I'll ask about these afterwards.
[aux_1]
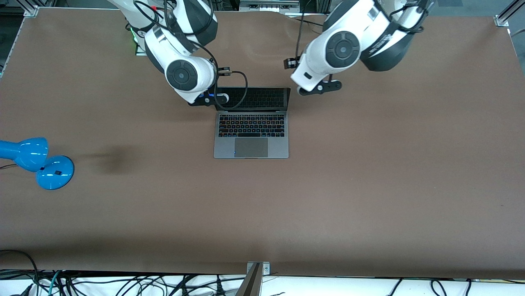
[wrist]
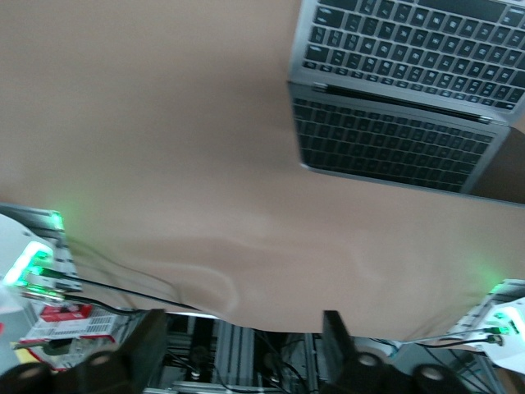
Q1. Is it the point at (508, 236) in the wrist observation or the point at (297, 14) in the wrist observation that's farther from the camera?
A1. The point at (508, 236) in the wrist observation

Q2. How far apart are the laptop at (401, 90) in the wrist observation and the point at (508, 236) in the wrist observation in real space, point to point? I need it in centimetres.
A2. 36 cm

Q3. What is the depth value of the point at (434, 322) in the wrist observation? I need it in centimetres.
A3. 70 cm

